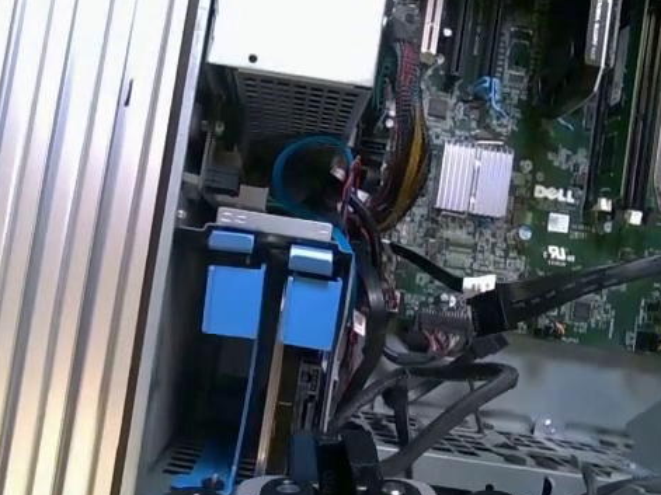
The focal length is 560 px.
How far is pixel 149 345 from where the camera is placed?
189 mm

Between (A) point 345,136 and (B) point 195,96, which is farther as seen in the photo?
(A) point 345,136

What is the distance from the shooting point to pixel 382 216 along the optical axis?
28.8 centimetres

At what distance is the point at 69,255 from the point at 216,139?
179 millimetres

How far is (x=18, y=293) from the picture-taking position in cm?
34.5

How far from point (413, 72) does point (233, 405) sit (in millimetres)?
216

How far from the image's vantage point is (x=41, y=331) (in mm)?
345

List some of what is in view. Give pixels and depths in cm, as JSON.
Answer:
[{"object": "blue-framed disk", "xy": [312, 307], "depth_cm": 20.8}]

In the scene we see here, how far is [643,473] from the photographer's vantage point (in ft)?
0.964

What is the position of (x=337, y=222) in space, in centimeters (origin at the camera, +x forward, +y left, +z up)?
(26.4, -0.3, 1.2)

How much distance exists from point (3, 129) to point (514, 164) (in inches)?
13.10

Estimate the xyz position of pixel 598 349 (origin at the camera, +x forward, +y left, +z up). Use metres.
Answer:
(0.370, -0.174, -0.067)

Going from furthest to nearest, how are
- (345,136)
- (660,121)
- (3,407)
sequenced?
(660,121) > (3,407) > (345,136)

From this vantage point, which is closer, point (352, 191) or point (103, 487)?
point (352, 191)

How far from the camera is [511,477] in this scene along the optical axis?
26.8cm

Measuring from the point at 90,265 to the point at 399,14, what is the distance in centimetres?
25.4

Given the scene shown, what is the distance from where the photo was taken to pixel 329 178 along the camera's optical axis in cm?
28.4

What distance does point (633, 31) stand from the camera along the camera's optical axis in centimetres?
35.6
